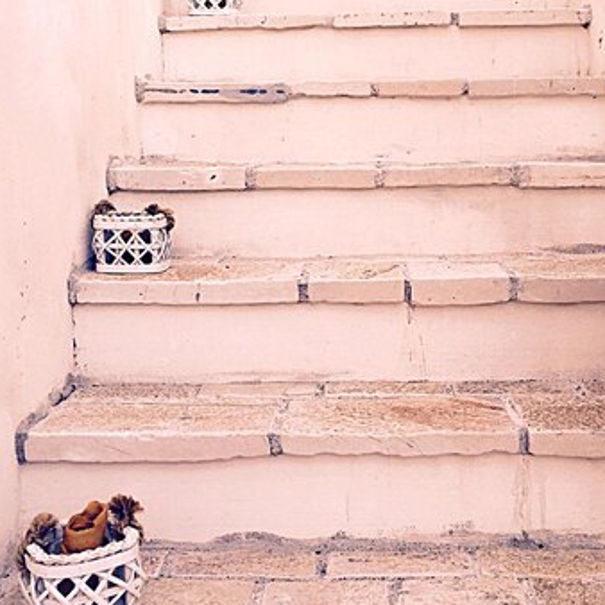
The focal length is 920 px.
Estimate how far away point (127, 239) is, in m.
1.941
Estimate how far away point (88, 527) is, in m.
1.330
